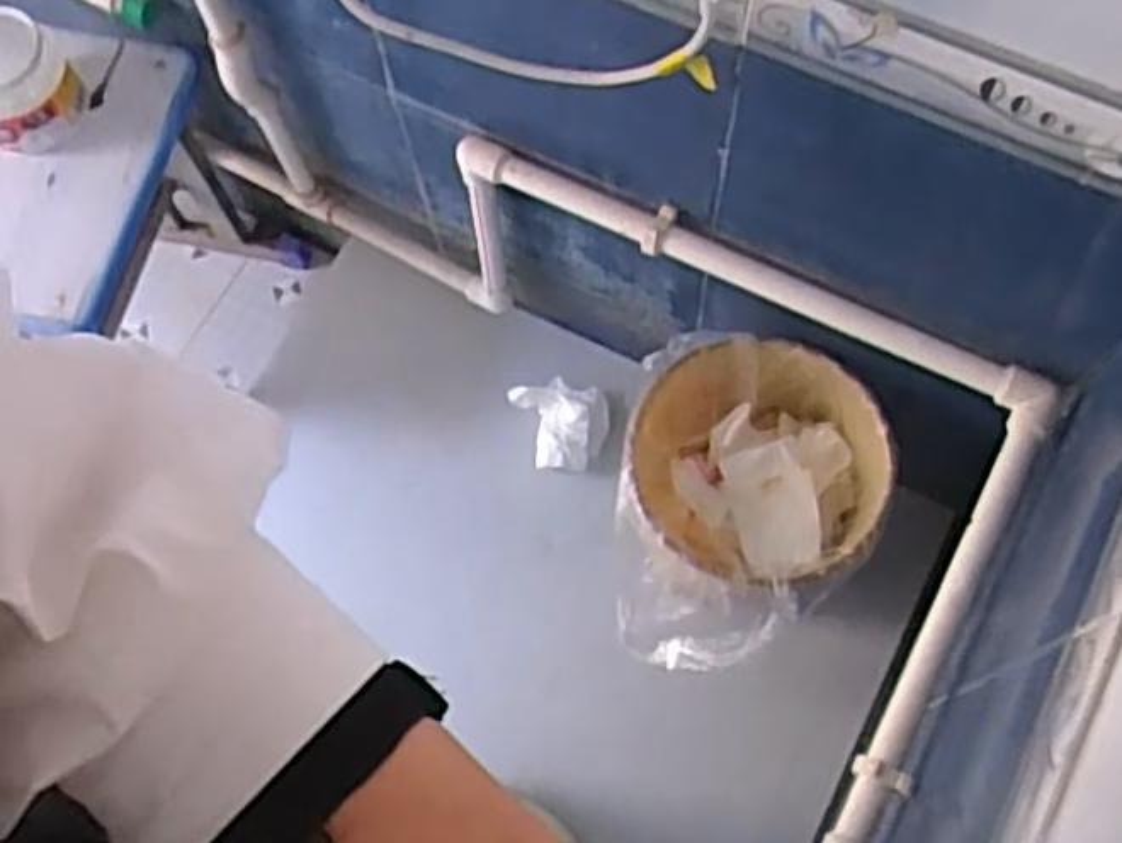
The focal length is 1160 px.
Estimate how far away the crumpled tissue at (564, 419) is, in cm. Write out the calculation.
Edge pixels: (508, 400), (607, 400)
Actual span ≈ 11.4 cm
Span in the image = 607 - 508 = 99 px
Depth = focal length * actual span / span in the image = 1160 * 11.4 / 99 = 133.6 cm
